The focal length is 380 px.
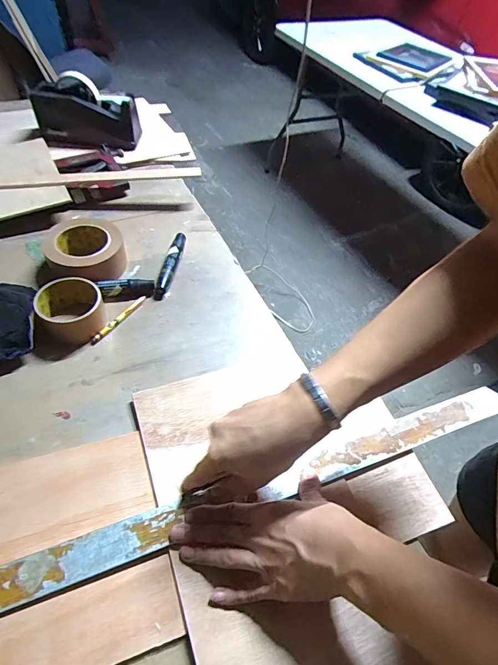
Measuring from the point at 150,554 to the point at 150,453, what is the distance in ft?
0.329

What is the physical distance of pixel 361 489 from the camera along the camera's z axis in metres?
0.431

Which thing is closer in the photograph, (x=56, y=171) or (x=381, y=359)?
(x=381, y=359)

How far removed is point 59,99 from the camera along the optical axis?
781mm

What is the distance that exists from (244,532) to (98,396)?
0.246 meters

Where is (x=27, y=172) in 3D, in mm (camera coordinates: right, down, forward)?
(-410, -295, 704)

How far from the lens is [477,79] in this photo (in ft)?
4.269

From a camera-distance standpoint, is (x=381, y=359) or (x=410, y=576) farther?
(x=381, y=359)

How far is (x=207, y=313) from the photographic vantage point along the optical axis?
22.78 inches

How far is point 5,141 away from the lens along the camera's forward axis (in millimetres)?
821

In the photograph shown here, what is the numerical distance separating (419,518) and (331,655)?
16.1 centimetres

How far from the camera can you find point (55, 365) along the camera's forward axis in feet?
1.626

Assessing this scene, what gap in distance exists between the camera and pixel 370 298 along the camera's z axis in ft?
5.586

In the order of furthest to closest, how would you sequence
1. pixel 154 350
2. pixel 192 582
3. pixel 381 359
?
pixel 154 350
pixel 192 582
pixel 381 359

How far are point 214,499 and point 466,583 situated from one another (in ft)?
0.768

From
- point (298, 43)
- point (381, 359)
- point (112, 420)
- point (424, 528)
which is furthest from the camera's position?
point (298, 43)

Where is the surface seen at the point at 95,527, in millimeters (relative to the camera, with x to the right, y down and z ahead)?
(-154, 195, 381)

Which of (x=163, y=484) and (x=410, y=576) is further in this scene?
(x=163, y=484)

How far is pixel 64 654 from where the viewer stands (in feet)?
1.053

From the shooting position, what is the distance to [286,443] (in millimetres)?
318

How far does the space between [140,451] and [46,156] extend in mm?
640

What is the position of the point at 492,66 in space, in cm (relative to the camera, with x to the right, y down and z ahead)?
(92.4, -101.0, 144.4)

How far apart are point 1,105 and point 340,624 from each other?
1209 mm
